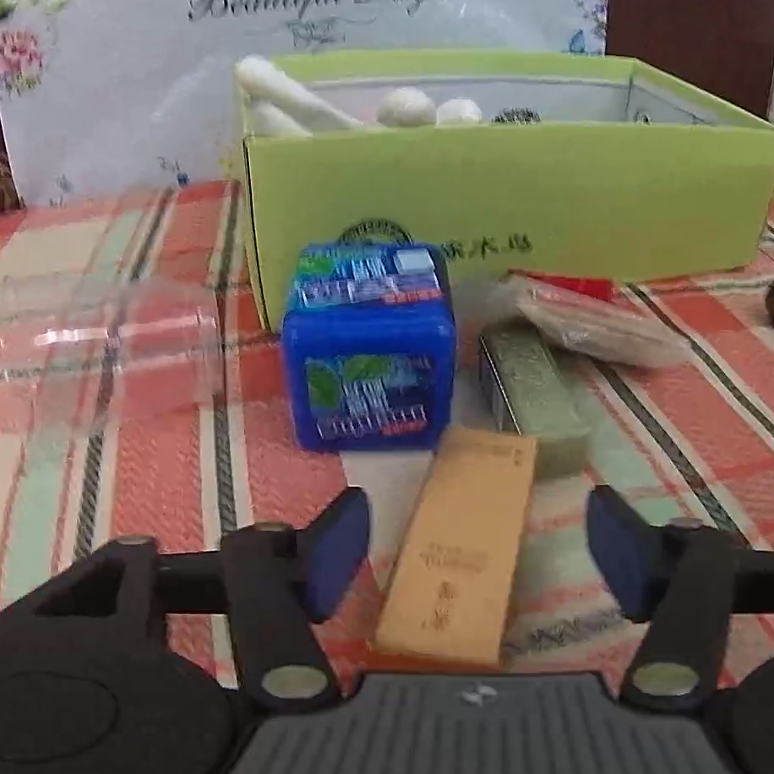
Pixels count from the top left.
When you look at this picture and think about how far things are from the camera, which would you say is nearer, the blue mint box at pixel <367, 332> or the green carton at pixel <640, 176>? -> the blue mint box
